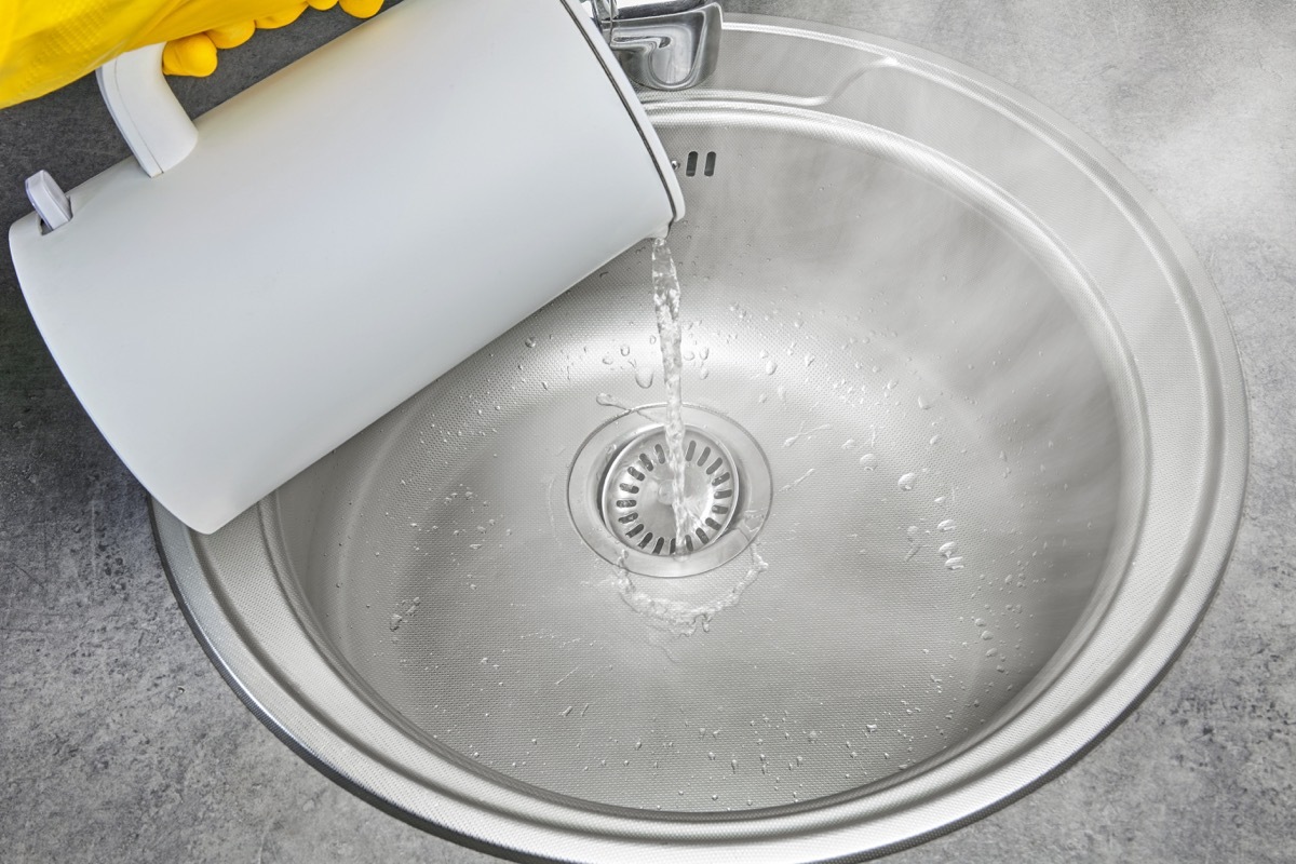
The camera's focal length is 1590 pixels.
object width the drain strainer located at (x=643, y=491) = 11.2 cm.
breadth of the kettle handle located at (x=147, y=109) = 2.5 cm.
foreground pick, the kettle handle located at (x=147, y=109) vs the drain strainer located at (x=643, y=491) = The kettle handle.
